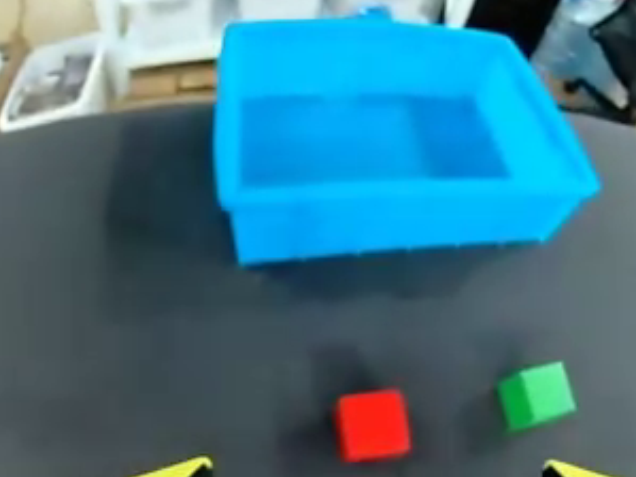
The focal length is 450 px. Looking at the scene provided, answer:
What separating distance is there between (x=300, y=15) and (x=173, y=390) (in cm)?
134.3

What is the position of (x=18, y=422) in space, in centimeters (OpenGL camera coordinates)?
(-17.9, -9.7, -20.3)

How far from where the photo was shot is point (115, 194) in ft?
0.971

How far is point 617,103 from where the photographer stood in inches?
63.92

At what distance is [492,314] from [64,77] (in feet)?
4.952

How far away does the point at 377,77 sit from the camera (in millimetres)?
349

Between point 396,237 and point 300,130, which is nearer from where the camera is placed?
point 396,237

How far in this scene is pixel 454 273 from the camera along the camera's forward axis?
28.2 centimetres

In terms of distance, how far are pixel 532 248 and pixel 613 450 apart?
15.7 centimetres

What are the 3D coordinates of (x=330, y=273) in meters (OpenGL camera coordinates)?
(0.008, -0.021, -0.275)

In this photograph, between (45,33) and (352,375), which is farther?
(45,33)

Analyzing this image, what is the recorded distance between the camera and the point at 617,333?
0.269 meters

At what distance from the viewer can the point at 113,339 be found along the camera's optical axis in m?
0.239

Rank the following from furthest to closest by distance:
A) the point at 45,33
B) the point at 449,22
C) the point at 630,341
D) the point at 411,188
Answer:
the point at 45,33, the point at 449,22, the point at 630,341, the point at 411,188

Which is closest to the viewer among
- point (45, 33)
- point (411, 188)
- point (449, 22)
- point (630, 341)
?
point (411, 188)

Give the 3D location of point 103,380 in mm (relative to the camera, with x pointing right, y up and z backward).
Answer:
(-124, -75, -225)

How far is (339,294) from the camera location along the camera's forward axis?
268 mm

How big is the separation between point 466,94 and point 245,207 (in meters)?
0.252

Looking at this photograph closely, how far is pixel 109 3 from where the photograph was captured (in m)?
1.126

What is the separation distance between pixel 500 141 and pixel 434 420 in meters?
0.235

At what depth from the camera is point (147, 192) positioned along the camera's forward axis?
11.78 inches

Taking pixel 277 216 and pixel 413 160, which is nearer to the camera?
pixel 277 216

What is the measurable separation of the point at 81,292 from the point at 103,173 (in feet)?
0.321
